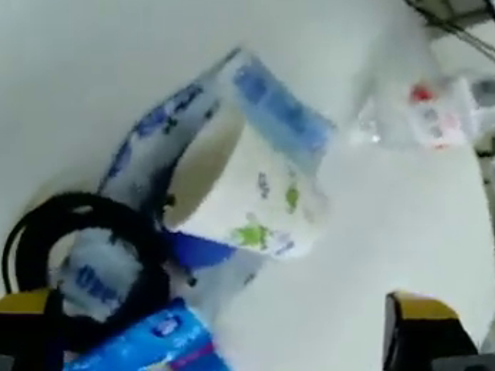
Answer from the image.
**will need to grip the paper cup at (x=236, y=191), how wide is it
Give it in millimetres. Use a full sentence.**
From the image, the width of the paper cup at (x=236, y=191) is estimated at 56 mm.

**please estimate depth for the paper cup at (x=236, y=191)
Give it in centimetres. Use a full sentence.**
From the viewpoint of this photo, the paper cup at (x=236, y=191) is 13.8 cm away.

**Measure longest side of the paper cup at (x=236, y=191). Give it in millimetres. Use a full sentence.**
The longest visible dimension of the paper cup at (x=236, y=191) is 96 mm.

